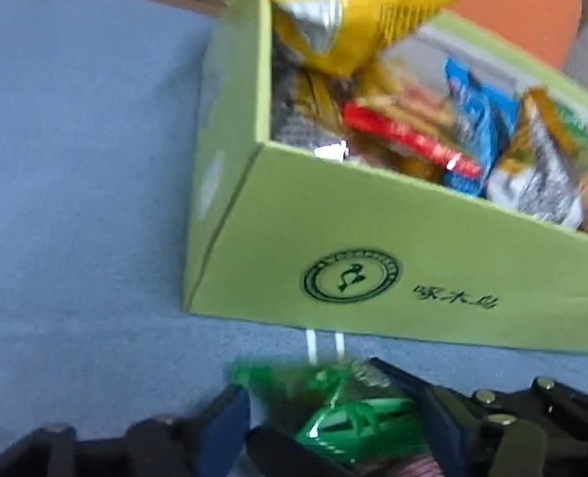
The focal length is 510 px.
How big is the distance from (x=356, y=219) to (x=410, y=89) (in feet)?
0.279

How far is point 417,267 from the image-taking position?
0.586ft

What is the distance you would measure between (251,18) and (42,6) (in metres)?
0.168

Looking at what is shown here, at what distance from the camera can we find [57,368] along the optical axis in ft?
0.516

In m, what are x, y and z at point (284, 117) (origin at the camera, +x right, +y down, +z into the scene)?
(-0.005, -0.052, 0.214)

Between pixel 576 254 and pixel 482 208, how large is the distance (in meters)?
0.060

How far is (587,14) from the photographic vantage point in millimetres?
897

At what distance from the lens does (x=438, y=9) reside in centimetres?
18.7

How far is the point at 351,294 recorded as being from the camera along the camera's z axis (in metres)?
0.190

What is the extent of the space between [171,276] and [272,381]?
58 mm

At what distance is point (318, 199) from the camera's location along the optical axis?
146mm

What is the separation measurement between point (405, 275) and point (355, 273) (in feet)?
0.063

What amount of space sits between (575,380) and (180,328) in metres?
0.226

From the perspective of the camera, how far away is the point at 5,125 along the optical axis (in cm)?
20.3

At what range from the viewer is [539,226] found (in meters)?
0.163

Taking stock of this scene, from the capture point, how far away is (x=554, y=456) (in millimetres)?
80

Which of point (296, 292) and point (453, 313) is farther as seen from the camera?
point (453, 313)

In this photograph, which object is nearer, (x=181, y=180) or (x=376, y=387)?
(x=376, y=387)

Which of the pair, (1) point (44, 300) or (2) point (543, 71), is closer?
(1) point (44, 300)

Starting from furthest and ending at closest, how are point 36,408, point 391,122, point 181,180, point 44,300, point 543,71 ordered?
point 543,71 → point 181,180 → point 391,122 → point 44,300 → point 36,408

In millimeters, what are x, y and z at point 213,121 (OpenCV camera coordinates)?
(-33, -47, 203)

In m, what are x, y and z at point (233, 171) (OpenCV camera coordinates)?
(-0.018, -0.020, 0.150)

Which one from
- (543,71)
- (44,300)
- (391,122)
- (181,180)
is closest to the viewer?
(44,300)
